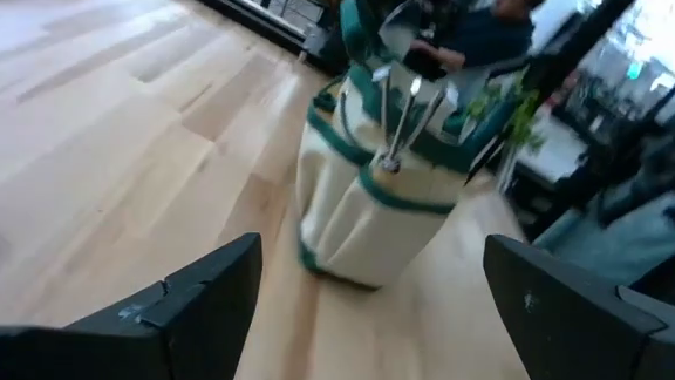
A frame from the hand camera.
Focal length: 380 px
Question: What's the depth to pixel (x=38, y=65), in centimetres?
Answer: Maybe 35.7 cm.

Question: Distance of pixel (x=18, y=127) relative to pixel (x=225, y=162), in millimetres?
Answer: Approximately 166 mm.

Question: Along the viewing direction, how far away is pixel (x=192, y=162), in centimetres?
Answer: Somewhere near 36.4 cm.

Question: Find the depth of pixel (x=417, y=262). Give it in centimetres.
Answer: About 42.5 cm.

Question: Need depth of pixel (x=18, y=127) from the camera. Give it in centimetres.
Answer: Around 29.4 cm.

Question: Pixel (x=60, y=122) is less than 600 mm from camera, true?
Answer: yes

